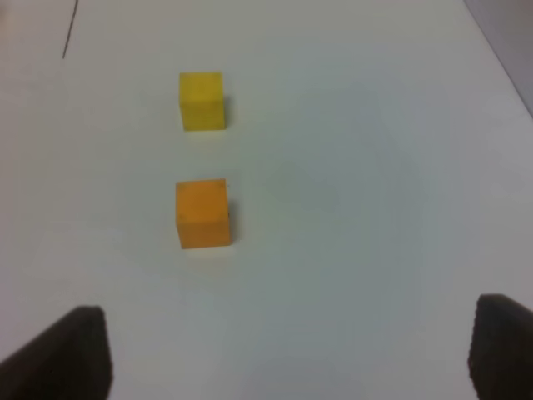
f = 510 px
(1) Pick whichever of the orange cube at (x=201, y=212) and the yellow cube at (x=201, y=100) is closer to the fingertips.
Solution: The orange cube, it's closer.
